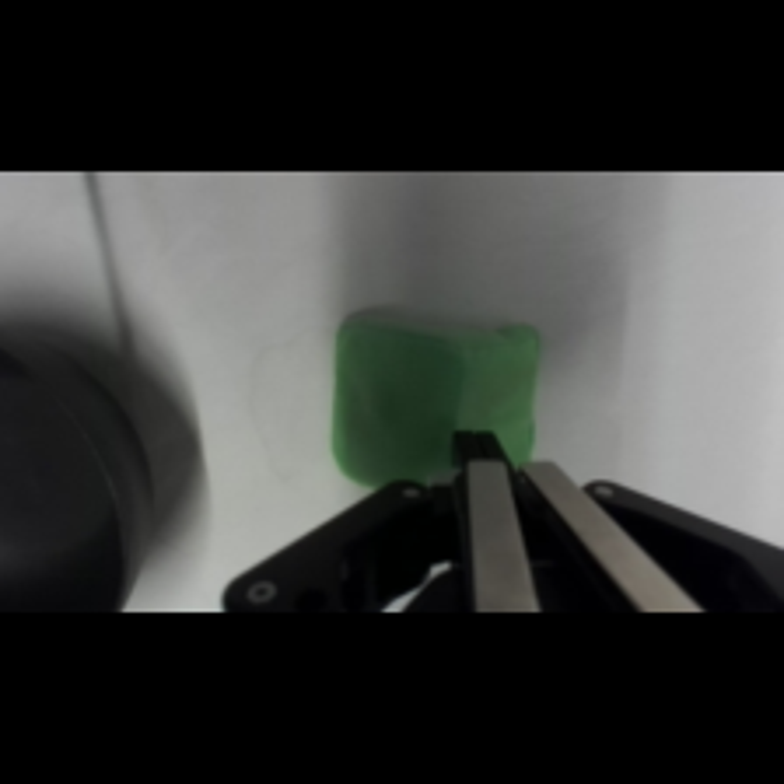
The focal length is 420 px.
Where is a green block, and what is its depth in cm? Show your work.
Position in the image: (404, 386)
Endpoints: (338, 398), (534, 408)
Size in the image = √((534 − 338)² + (408 − 398)²) = 196 px
Real size ≈ 8.8 cm
Distance = focal length × real size / size in the image = 420 × 8.8 / 196 = 18.9 cm
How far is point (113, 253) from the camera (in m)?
0.196
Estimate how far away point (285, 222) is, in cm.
19.4
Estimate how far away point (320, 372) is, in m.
0.207
